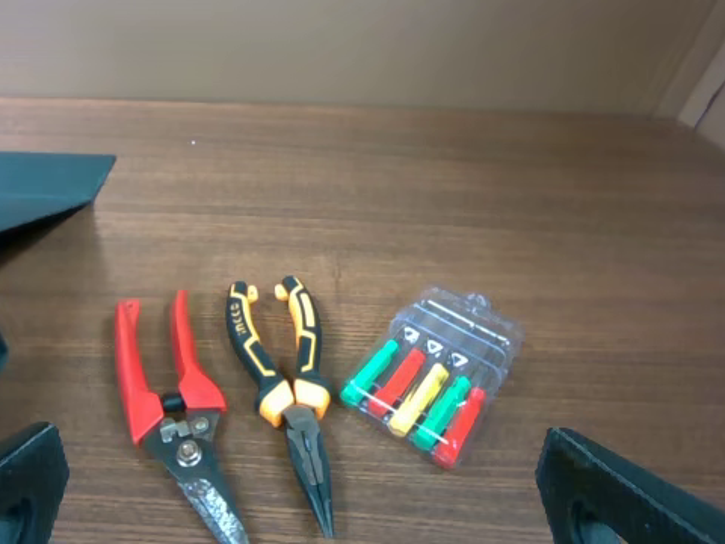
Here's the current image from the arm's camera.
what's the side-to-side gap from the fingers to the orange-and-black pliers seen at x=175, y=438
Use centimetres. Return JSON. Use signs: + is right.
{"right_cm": -6.4}
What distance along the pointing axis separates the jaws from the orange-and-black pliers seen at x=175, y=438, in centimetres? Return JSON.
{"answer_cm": 11.4}
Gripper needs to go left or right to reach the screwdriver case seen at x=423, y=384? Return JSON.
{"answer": "right"}
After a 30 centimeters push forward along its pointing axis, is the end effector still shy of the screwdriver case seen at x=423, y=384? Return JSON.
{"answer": false}
